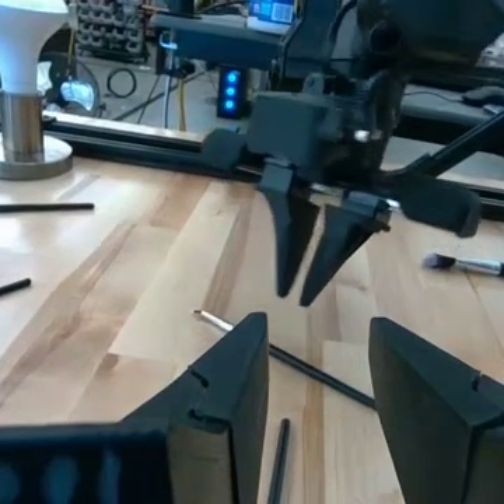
Q1. Would the thin brush @ 437,261 be in the half of this photo touching the neighbouring image if the neighbour went on the right?
A1. yes

Q2. Judged from the camera's view, is the sentence 'the thin brush @ 437,261 is not on the gripper's right' false or true?
A2. false

